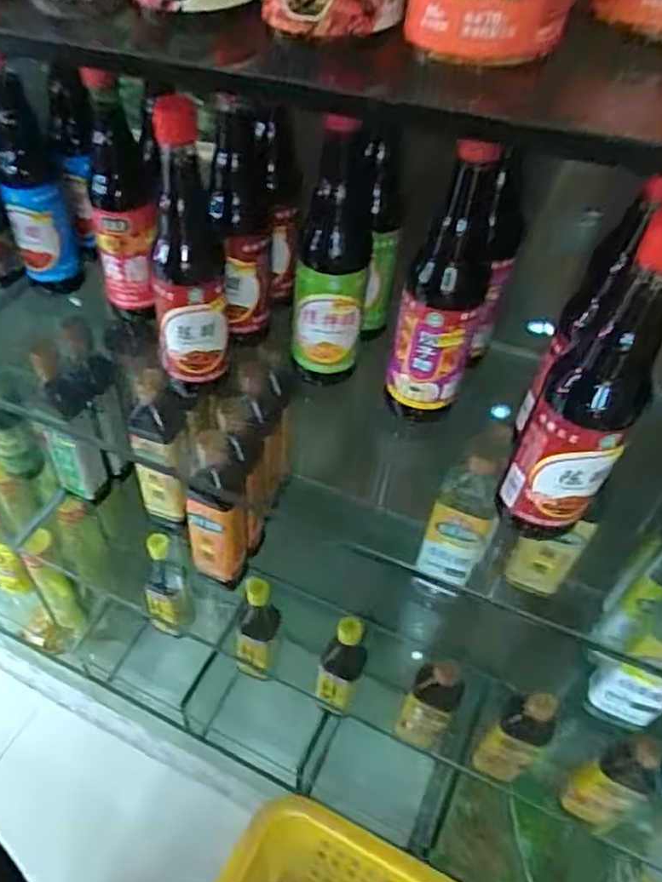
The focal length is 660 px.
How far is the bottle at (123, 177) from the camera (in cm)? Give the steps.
Endpoints: (111, 73), (128, 314)
Real size ≈ 21.6 cm
Size in the image = √((128 - 111)² + (314 - 73)²) = 242 px
Distance = focal length · real size / size in the image = 660 · 21.6 / 242 = 58.9 cm
